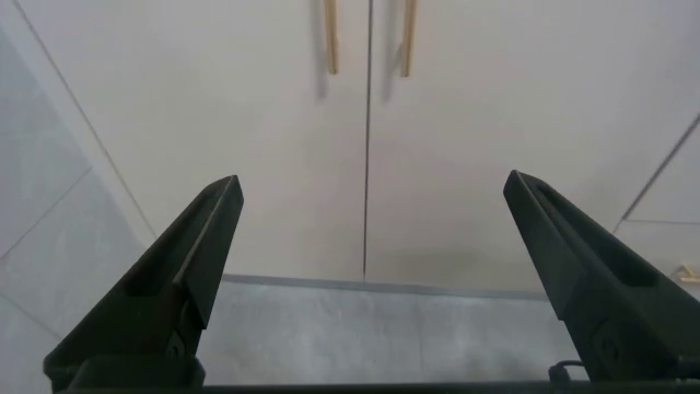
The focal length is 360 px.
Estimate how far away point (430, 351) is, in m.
0.697
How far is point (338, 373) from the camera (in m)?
0.671
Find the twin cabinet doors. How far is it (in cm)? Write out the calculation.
Location: (493, 130)
Edge pixels: (102, 145), (674, 145)
Span in the image = 674 - 102 = 572 px
Actual span ≈ 75.9 cm
Depth = focal length × actual span / span in the image = 360 × 75.9 / 572 = 47.8 cm
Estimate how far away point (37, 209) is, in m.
0.451
